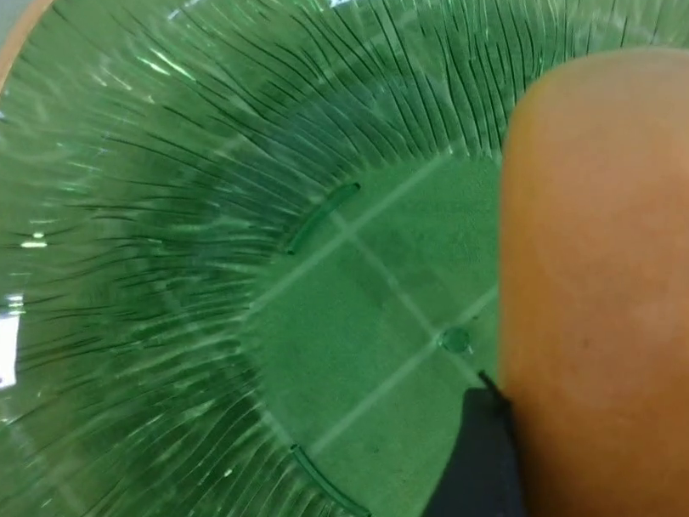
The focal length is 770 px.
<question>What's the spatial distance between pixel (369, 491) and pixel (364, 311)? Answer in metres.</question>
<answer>0.047 m</answer>
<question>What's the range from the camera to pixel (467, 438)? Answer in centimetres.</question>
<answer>9.8 cm</answer>
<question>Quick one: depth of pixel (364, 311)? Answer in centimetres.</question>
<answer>20.8 cm</answer>
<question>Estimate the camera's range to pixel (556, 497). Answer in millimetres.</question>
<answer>97 mm</answer>
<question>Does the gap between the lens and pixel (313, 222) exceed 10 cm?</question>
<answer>yep</answer>
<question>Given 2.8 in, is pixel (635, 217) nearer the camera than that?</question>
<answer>nope</answer>
